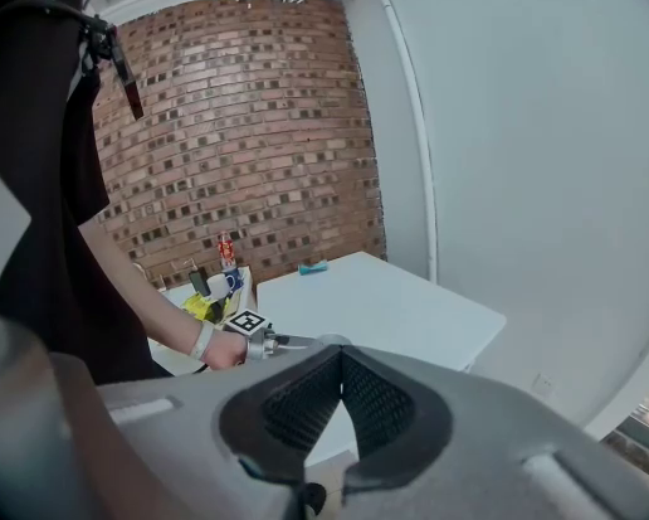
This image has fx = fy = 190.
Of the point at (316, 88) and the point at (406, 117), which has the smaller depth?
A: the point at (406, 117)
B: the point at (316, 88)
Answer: A: the point at (406, 117)
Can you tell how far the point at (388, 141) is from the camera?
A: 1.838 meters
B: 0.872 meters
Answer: B: 0.872 meters
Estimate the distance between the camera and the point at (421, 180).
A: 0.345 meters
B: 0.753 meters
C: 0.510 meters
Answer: B: 0.753 meters
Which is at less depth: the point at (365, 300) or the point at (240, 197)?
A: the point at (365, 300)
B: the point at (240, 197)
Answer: A: the point at (365, 300)
